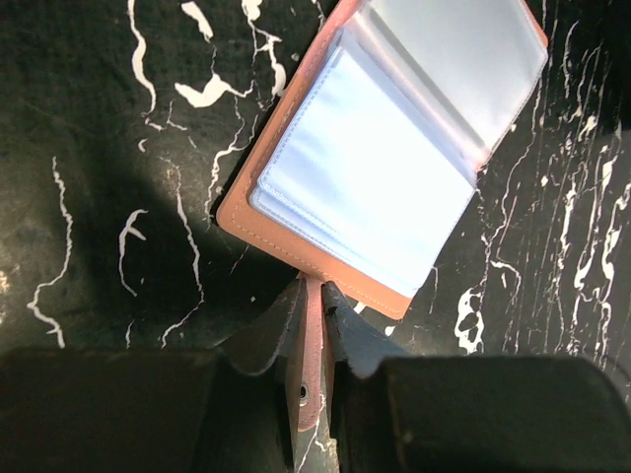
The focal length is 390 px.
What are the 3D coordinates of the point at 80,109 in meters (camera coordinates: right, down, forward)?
(-0.065, -0.036, 0.104)

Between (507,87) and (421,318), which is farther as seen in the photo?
(421,318)

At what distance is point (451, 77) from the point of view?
0.521ft

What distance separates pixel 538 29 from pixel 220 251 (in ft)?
0.57

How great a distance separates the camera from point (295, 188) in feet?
0.45

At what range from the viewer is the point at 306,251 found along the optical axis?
0.15m

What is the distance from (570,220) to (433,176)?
0.15 metres

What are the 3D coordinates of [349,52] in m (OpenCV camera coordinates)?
(0.011, -0.066, 0.134)

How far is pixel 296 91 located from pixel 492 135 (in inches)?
3.96

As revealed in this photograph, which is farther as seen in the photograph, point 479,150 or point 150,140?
point 479,150

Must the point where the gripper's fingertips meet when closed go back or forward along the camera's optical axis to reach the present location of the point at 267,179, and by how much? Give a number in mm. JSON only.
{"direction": "back", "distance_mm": 20}

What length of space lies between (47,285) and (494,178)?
202mm

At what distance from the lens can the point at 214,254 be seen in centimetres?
13.3

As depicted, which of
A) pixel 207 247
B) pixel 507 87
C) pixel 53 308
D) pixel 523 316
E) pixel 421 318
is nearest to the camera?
pixel 53 308

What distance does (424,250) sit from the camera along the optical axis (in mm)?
174

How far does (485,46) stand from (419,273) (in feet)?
0.34

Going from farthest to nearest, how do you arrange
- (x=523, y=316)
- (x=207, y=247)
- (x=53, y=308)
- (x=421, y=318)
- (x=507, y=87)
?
1. (x=523, y=316)
2. (x=421, y=318)
3. (x=507, y=87)
4. (x=207, y=247)
5. (x=53, y=308)

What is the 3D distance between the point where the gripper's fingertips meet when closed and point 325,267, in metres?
0.01

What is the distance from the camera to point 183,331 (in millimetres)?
133

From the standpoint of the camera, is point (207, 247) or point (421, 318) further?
point (421, 318)

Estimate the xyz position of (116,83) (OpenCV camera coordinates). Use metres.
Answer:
(-0.056, -0.044, 0.107)

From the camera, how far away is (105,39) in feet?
0.34

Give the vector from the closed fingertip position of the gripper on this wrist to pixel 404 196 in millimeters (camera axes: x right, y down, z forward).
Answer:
(38, -37, 11)

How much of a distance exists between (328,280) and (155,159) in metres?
0.07

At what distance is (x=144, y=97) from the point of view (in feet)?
0.36

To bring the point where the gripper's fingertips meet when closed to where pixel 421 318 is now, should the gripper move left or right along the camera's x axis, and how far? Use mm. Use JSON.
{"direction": "right", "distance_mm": 56}

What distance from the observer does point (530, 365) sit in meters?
0.03
